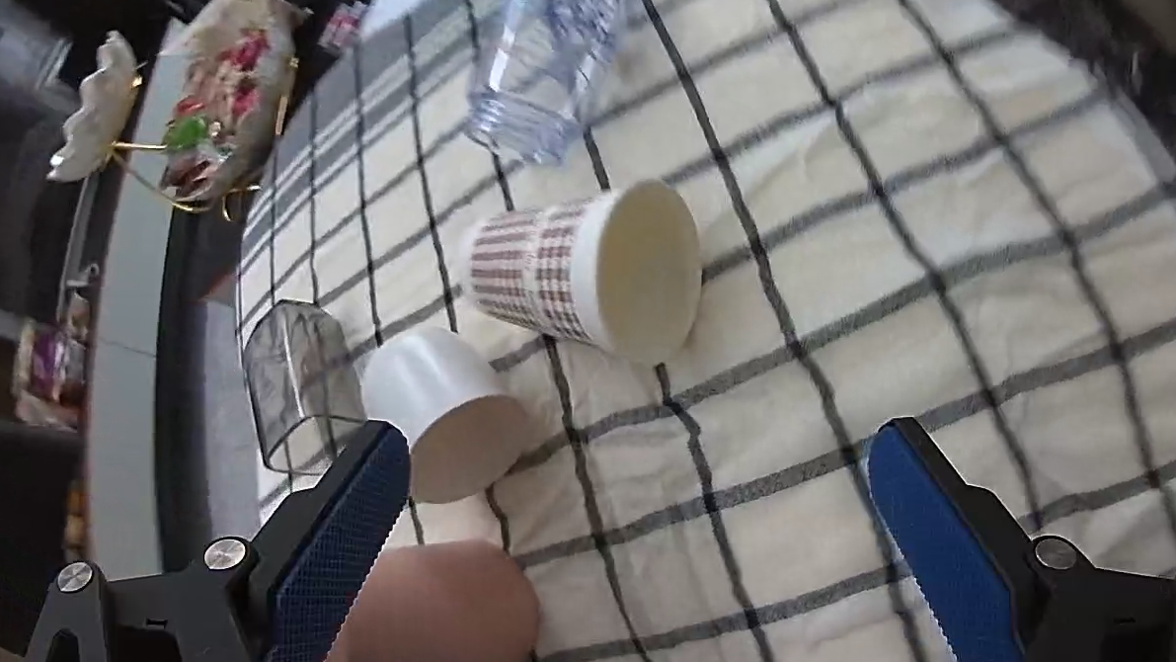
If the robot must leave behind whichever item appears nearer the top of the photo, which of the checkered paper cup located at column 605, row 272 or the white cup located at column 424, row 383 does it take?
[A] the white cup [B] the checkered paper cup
[A] the white cup

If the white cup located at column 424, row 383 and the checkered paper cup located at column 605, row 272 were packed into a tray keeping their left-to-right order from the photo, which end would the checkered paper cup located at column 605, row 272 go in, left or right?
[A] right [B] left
[A] right

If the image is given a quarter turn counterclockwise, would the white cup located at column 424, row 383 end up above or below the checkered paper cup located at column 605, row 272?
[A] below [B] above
[A] below

